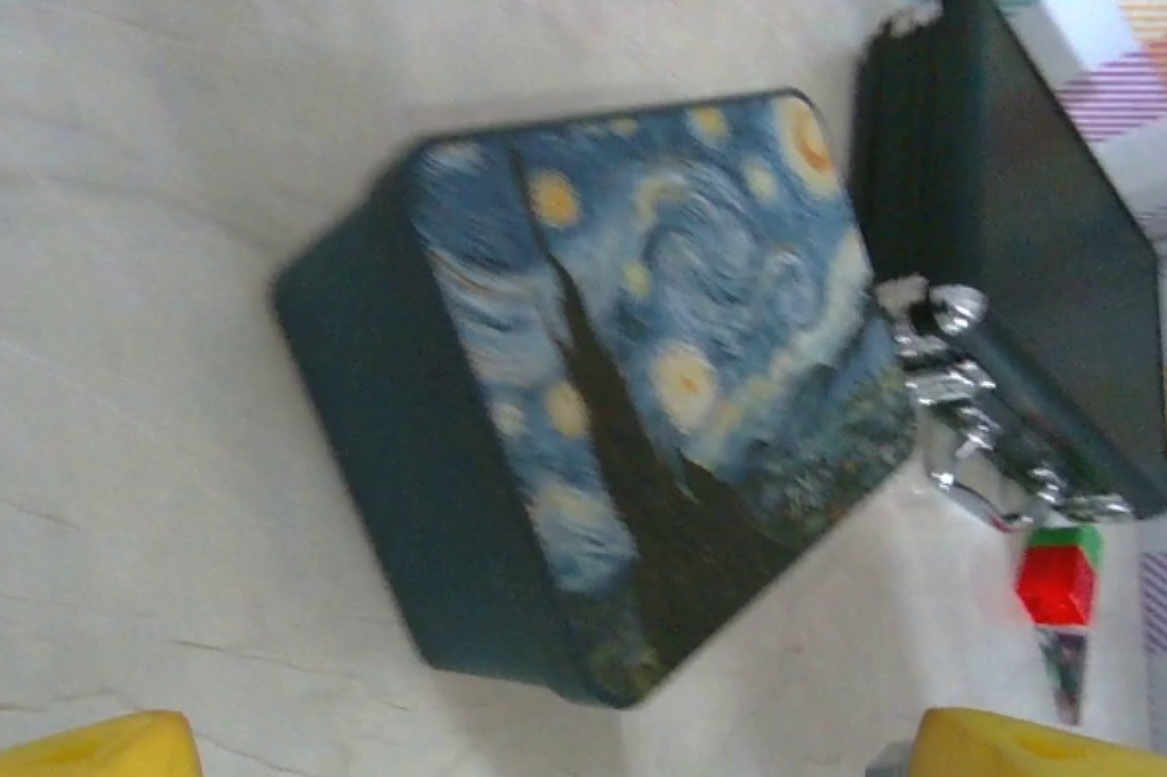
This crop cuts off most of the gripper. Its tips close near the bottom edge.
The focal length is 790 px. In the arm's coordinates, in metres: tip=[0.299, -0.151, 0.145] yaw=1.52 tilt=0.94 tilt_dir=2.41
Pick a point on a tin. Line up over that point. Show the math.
Tin: at (658, 378)
Spot straight below the gripper: (202, 698)
Error right in the picture ≈ 0.073 m
Error up in the picture ≈ 0.074 m
Picture right, in the arm's axes = (cos(yaw), sin(yaw)) = (cos(1.52), sin(1.52)) = (0.051, 0.999)
Picture up, in the arm's axes = (-sin(yaw), cos(yaw)) = (-0.999, 0.051)
Move = error right × picture right + error up × picture up = 0.073 × (0.051, 0.999) + 0.074 × (-0.999, 0.051) = (-0.070, 0.077) m
Target = tip + move = (0.299, -0.151) + (-0.070, 0.077) = (0.229, -0.074) m
Length of the move = √((-0.070)² + 0.077²) = 0.104 m
Lined up already (within 0.02 m)? 0.104 ≥ 0.02, so no
